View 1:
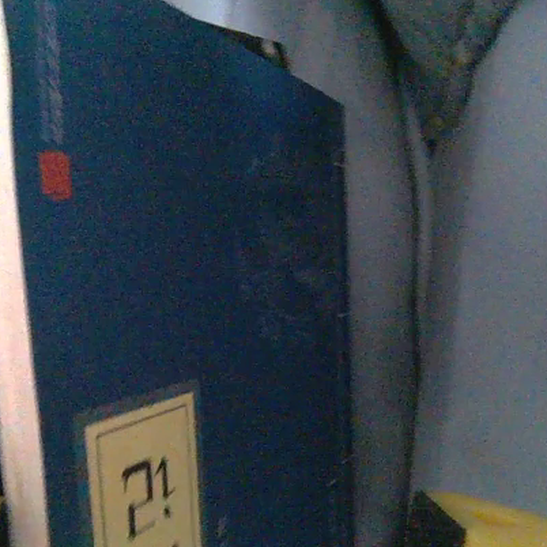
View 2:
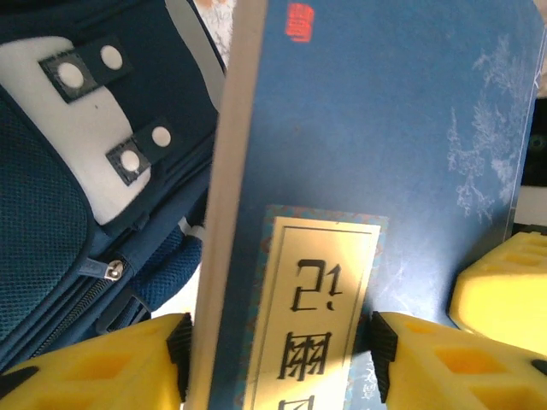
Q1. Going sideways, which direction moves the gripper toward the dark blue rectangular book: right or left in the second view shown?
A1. right

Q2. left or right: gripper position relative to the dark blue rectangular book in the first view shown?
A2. right

